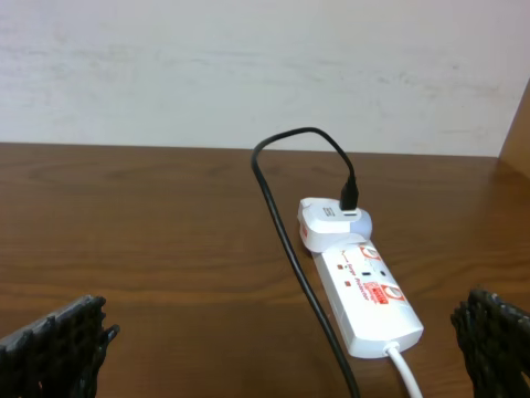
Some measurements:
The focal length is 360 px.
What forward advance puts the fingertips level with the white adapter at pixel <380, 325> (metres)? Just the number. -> 0.142
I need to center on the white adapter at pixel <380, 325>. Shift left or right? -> right
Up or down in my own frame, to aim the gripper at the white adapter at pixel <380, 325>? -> down
